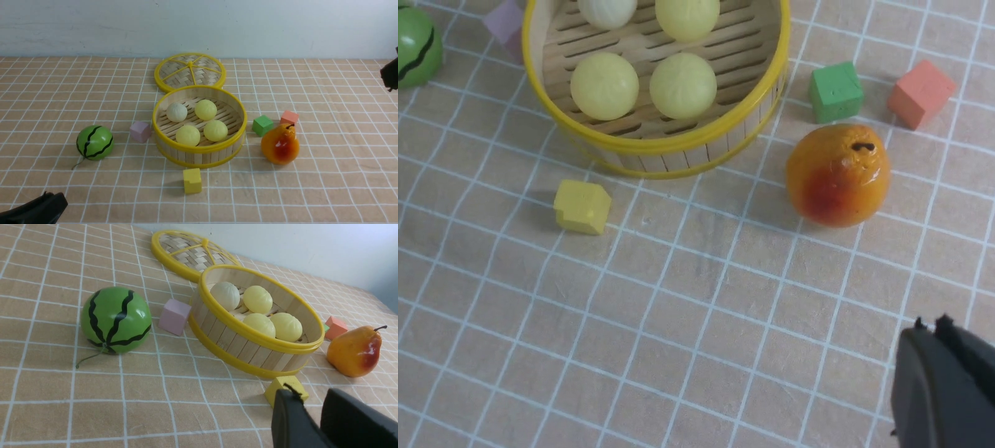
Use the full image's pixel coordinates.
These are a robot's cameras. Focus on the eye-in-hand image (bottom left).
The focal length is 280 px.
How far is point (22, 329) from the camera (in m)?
0.31
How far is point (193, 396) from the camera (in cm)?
32.8
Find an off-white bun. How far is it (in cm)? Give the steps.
Location: (225, 295)
Opposite edges: (216, 284), (238, 305)
Size in pixels = √((238 - 216)² + (305 - 284)²) = 30 px
Real size ≈ 4.9 cm
Distance = focal length × real size / size in pixels = 280 × 4.9 / 30 = 45.7 cm
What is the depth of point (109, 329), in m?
0.29
